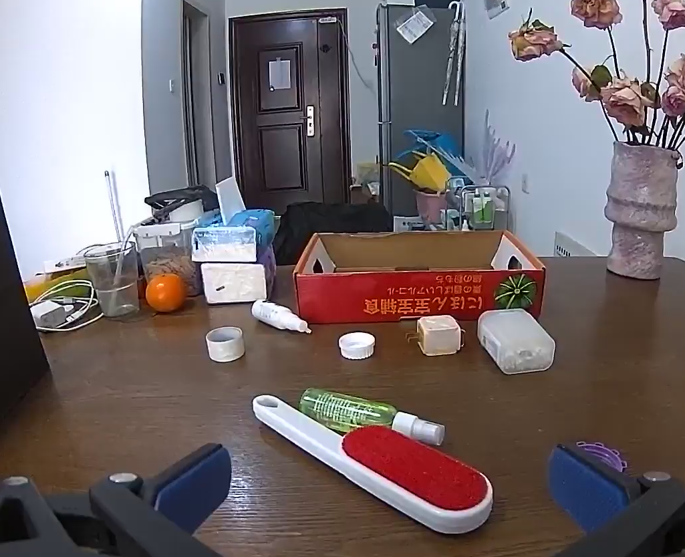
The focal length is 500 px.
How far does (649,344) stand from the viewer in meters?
0.558

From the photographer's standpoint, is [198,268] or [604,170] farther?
[604,170]

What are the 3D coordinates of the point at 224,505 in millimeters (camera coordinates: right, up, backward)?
(-95, -173, -352)

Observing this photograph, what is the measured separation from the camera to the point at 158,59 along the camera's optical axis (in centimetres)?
296.0

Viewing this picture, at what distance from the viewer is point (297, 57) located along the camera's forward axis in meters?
4.730

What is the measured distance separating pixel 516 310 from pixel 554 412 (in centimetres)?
16.2

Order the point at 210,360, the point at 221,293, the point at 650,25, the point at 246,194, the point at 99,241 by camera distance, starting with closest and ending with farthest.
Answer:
1. the point at 210,360
2. the point at 221,293
3. the point at 650,25
4. the point at 99,241
5. the point at 246,194

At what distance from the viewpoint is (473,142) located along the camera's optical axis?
303.3cm

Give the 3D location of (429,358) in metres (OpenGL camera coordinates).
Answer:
(0.100, -0.092, -0.565)

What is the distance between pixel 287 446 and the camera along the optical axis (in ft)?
1.384

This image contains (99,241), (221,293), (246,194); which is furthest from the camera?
(246,194)

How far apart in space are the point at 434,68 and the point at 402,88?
25.7cm

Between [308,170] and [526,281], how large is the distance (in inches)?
182.78

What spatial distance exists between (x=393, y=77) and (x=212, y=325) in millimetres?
2916

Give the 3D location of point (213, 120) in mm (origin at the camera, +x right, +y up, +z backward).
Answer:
(-1190, 1447, -4321)

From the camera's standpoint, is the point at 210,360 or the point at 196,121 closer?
the point at 210,360

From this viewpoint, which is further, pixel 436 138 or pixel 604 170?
pixel 436 138

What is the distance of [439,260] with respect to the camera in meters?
0.866

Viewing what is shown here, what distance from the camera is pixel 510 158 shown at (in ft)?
7.645

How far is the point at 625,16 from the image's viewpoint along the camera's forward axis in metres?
1.141

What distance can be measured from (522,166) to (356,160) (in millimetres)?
3052

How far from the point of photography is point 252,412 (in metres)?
0.479

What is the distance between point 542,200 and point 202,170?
3131 millimetres
